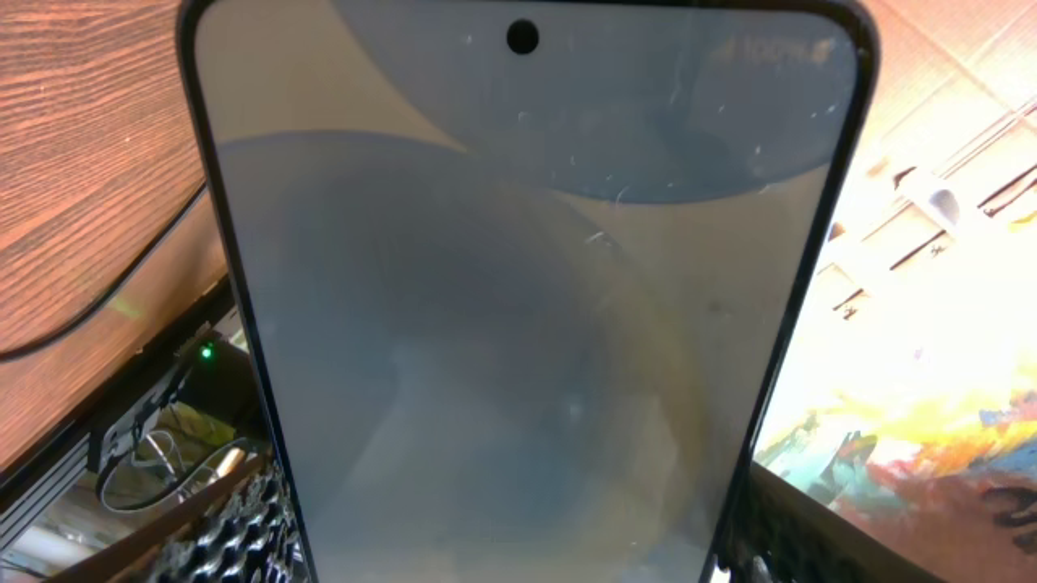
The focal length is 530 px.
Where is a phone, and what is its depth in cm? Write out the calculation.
Location: (519, 326)
Endpoints: (238, 291), (806, 291)
Size in pixels = 806 - 238 = 568 px
True size ≈ 7.5 cm
Depth = focal length · true size / size in pixels = 530 · 7.5 / 568 = 7.0 cm
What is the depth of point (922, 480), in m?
1.191
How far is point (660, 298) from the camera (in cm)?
6.9
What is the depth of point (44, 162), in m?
0.218
